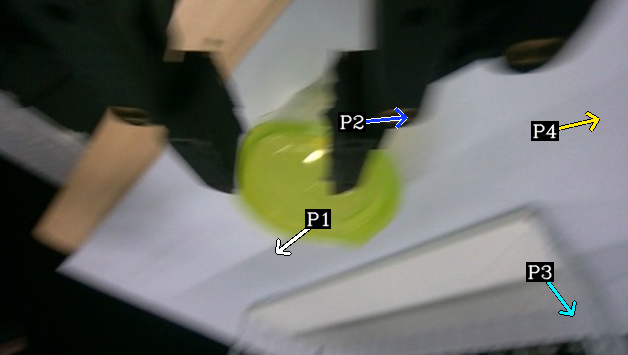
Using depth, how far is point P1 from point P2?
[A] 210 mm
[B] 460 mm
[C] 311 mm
[C] 311 mm

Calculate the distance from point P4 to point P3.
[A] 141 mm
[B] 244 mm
[B] 244 mm

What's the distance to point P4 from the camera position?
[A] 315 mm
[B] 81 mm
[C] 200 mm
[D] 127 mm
[C] 200 mm

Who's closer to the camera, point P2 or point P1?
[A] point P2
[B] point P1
[A] point P2

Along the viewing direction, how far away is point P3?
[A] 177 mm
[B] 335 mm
[B] 335 mm

